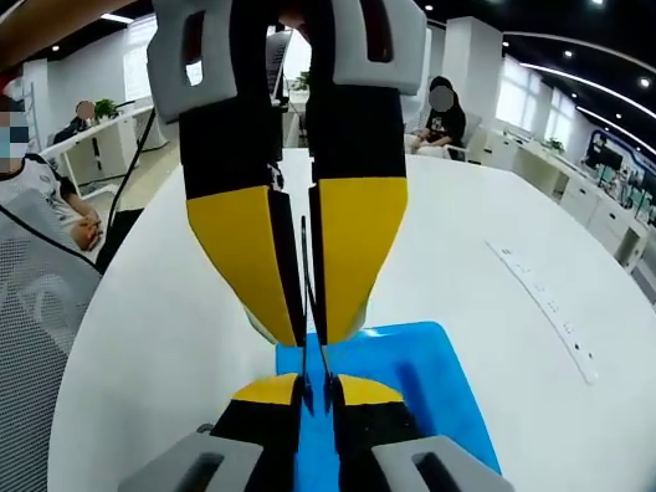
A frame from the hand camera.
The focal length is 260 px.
> From the camera's viewpoint, is the spot at (278, 378) closer in than the spot at (358, 312)? True or false?
False
> what is distance of the spot at (418, 210) to the camera
In cm, please. Just the number.
44.0
> Can you tell me which is farther away, the spot at (183, 341) or the spot at (347, 337)?
spot at (183, 341)
> What is the distance between the spot at (418, 210) and the spot at (388, 413), measured point to point (cm)? Just the number.
41.2
> What's the camera depth reading for the spot at (124, 321) (cm)? Just the number.
20.3
